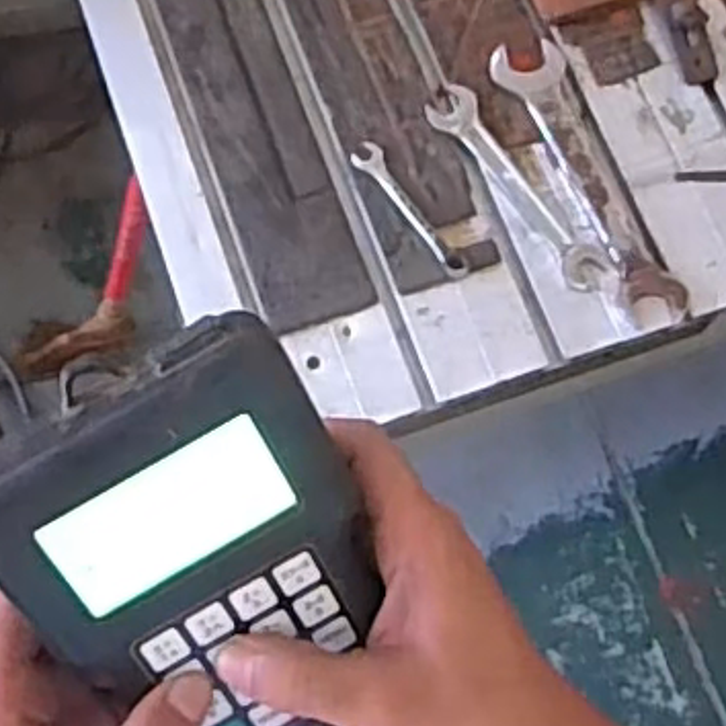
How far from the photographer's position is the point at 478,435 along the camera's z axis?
157.4 cm

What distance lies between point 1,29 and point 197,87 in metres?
0.939

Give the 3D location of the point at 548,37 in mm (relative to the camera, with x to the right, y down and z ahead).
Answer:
(149, -263, 933)

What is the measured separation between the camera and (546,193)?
2.916ft

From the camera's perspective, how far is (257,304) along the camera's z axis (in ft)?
2.865

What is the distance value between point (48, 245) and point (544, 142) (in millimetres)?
1006

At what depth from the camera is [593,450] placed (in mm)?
1580

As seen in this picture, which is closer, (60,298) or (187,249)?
(187,249)

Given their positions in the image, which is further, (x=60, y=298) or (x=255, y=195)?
(x=60, y=298)

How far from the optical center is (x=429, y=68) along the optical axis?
0.925 metres

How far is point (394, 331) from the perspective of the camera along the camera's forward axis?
2.812 feet

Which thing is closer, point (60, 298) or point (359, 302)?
point (359, 302)

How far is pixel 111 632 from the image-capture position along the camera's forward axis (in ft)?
1.149

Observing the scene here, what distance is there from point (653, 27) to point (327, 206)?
1.009 ft

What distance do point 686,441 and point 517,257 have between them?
0.792 meters

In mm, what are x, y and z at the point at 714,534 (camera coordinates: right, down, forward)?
(473, 231, 1561)

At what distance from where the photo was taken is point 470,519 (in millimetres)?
1565

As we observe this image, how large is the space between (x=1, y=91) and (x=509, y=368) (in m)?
1.201

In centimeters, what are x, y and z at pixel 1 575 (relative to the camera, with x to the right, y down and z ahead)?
(-10.5, 6.1, 32.6)

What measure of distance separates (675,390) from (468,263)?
0.820m

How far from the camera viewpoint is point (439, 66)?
0.925 metres
